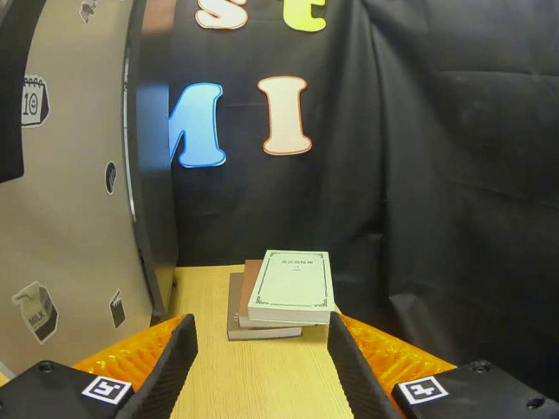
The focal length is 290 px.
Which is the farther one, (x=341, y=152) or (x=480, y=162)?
(x=341, y=152)

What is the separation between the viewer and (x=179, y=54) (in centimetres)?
67.7

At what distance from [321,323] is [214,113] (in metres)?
0.67

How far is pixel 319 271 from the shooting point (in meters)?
0.61

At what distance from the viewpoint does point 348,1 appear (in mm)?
713

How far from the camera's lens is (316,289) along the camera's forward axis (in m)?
0.55

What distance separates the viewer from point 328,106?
0.79 m

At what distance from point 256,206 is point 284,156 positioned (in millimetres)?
189

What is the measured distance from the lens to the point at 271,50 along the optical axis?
0.74 m

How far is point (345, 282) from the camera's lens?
0.89m

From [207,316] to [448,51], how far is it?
1002mm

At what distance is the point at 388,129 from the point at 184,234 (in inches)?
27.66

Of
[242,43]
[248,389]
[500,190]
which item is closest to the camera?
[248,389]

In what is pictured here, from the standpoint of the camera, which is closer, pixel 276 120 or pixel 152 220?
pixel 152 220

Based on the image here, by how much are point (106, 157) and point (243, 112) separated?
554mm

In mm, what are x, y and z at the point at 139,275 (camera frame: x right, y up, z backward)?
(-226, -125, -399)

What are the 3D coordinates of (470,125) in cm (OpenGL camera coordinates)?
(49.0, 23.8, -55.2)

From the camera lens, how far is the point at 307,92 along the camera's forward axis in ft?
2.55

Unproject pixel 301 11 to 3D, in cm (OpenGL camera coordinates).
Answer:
(8.9, 77.7, -72.6)

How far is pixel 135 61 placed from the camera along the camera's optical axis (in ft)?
1.01

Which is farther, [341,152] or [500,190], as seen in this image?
[341,152]

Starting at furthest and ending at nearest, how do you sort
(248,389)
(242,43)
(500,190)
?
(242,43)
(500,190)
(248,389)

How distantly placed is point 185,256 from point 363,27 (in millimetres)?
1047
